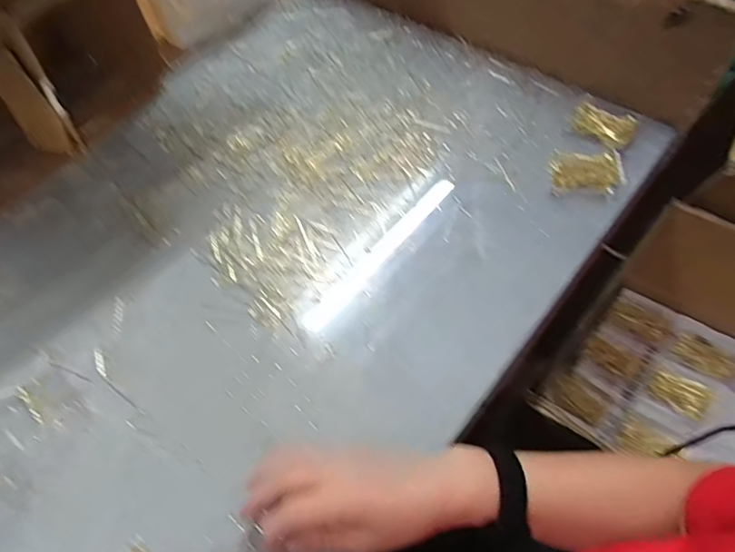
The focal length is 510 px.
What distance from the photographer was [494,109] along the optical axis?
2.084ft

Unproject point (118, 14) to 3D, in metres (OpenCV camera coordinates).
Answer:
(-0.308, -0.324, 0.632)

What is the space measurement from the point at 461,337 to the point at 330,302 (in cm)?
13.0

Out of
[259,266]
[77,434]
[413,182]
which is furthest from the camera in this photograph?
[413,182]

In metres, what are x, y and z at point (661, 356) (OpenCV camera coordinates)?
(0.414, 0.113, 0.721)

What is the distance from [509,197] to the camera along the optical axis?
1.837ft

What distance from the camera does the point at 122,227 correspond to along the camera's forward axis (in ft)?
1.880

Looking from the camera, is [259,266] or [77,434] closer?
[77,434]

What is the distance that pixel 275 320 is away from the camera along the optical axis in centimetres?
49.4

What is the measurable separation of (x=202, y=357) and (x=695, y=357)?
65.6cm

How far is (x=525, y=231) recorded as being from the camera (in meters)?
0.547

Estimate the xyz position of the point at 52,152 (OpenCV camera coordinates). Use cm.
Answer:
(-38.7, -15.2, 62.7)

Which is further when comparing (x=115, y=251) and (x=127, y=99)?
(x=127, y=99)

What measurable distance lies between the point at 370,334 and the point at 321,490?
157 millimetres

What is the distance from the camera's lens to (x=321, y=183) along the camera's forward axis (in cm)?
58.9

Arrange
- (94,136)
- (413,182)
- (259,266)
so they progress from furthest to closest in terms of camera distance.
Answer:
(94,136), (413,182), (259,266)

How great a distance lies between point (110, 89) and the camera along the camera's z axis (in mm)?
706

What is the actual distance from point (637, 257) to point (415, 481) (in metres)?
0.505

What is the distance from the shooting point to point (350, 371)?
463 millimetres

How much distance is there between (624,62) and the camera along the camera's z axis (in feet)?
1.805

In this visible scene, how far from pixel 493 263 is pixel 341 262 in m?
0.157

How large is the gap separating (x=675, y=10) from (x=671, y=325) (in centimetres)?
43.2
